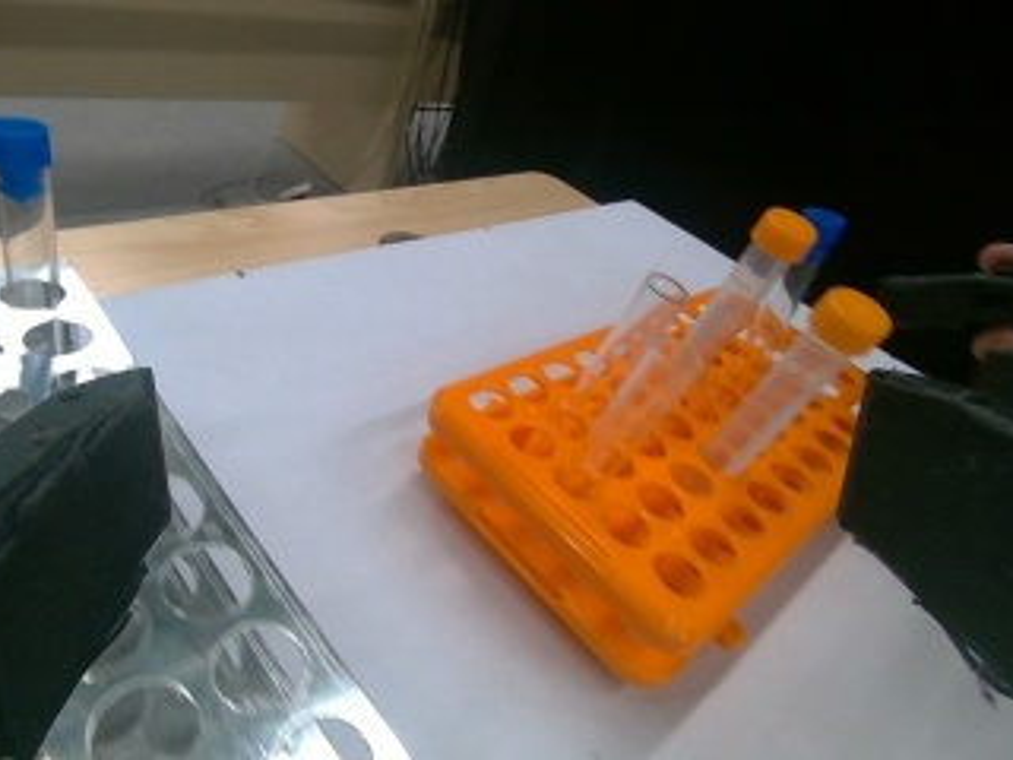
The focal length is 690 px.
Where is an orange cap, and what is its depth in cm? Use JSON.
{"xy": [853, 324], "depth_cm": 21.0}
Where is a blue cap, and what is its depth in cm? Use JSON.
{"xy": [14, 134], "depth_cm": 18.4}
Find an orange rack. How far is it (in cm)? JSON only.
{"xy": [647, 546], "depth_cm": 22.5}
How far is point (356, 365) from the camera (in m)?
0.340
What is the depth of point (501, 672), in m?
0.232
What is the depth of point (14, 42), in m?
1.245
